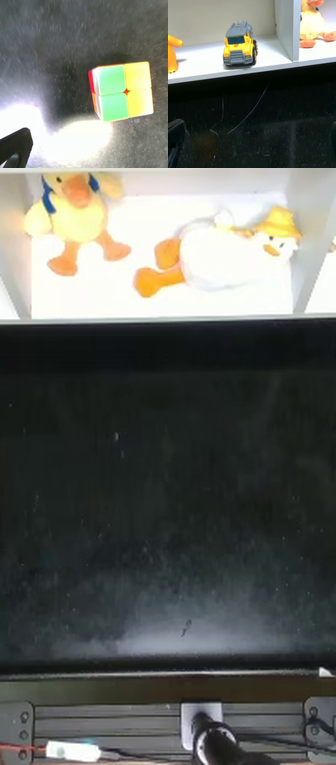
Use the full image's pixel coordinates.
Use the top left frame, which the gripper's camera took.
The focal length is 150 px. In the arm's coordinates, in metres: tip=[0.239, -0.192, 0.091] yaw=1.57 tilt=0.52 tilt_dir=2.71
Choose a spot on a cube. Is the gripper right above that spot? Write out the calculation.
Cube: pixel (122, 91)
Spot straight below the gripper: (88, 108)
Gap right in the picture: about 0.025 m
Gap up in the picture: about 0.024 m
Picture right, in the arm's axes = (cos(yaw), sin(yaw)) = (cos(1.57), sin(1.57)) = (0.001, 1.000)
Picture up, in the arm's axes = (-sin(yaw), cos(yaw)) = (-1.000, 0.001)
Move = gap right * picture right + gap up * picture up = 0.025 * (0.001, 1.000) + 0.024 * (-1.000, 0.001) = (-0.024, 0.025) m
Target = tip + move = (0.239, -0.192) + (-0.024, 0.025) = (0.215, -0.167) m
Length of the move = sqrt((-0.024)^2 + 0.025^2) = 0.035 m
Lined up (within 0.02 m)? 0.035 >= 0.02, so no
